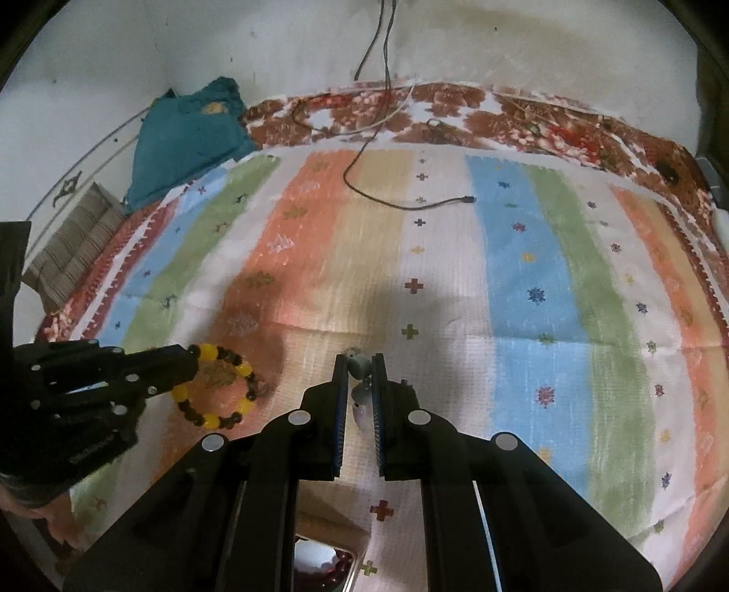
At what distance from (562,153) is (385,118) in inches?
17.27

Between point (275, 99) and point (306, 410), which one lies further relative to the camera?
point (275, 99)

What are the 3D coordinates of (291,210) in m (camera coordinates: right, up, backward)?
(-0.113, 0.138, -0.416)

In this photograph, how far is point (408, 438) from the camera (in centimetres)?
7.4

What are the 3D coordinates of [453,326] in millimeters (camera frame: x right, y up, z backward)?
(88, -28, -266)

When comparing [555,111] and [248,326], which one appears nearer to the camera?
[248,326]

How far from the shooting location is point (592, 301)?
25.5 centimetres

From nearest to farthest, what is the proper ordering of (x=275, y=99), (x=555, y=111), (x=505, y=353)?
(x=505, y=353)
(x=555, y=111)
(x=275, y=99)

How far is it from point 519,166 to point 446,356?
42.2 centimetres

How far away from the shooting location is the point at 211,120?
601mm

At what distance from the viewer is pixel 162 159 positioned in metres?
0.557

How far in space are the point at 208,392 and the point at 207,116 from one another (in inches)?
31.27

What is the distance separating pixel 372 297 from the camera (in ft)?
0.990

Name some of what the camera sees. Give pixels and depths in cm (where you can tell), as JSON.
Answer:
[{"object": "striped bedspread", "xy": [523, 291], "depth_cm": 27.7}, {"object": "box", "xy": [328, 565]}, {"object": "pale bead strand", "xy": [358, 366]}, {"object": "black cable", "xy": [408, 208]}, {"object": "teal cloth", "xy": [191, 136], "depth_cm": 57.3}]

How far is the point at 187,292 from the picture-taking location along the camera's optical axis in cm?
34.0

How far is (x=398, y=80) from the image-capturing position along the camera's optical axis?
2.122ft

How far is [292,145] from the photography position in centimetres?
57.7

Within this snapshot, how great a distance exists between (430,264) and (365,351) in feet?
0.419
